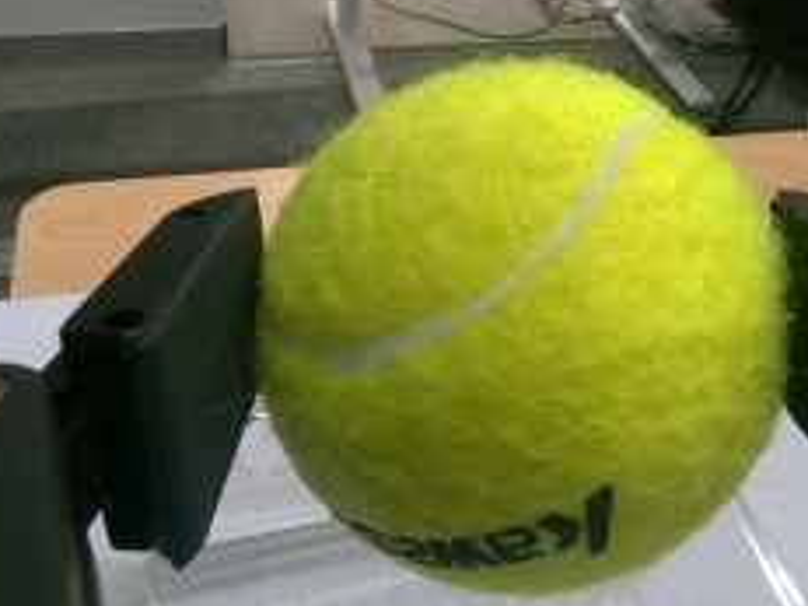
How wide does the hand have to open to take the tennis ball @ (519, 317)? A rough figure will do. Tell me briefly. The real width of the tennis ball @ (519, 317) is roughly 0.07 m.
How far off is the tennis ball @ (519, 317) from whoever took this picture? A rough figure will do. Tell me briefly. From the viewpoint of this photo, the tennis ball @ (519, 317) is 0.08 m away.
